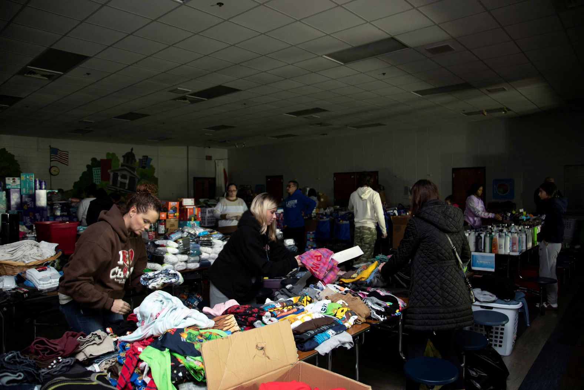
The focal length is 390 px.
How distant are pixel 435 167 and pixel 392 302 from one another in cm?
958

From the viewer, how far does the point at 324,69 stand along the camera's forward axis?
20.2ft

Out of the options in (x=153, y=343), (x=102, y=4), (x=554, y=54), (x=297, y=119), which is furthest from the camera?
(x=297, y=119)

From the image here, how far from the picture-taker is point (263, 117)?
397 inches

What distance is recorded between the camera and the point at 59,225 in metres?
4.80

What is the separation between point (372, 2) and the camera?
3992 millimetres

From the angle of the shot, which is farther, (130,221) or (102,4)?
(102,4)

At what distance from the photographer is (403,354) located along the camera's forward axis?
3.72m

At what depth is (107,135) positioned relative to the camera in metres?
12.8

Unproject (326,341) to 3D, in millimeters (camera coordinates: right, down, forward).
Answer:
(200, 846, 2271)

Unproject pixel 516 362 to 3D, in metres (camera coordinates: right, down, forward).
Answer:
(2.11, 1.58, 3.71)

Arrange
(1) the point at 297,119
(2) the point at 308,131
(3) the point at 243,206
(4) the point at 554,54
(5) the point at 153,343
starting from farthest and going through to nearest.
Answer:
(2) the point at 308,131 → (1) the point at 297,119 → (3) the point at 243,206 → (4) the point at 554,54 → (5) the point at 153,343

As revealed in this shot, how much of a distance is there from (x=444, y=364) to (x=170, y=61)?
205 inches

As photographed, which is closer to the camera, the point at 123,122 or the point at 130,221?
the point at 130,221

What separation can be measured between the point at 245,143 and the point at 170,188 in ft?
12.4

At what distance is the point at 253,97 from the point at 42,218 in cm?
428

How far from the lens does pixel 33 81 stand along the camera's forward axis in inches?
258

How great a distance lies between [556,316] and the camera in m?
5.07

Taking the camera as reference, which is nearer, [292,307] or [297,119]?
[292,307]

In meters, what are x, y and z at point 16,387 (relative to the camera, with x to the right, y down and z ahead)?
(-1.11, 0.77, 1.59)

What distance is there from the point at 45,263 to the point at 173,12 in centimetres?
292

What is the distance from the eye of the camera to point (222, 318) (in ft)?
7.75

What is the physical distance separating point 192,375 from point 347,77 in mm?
5743
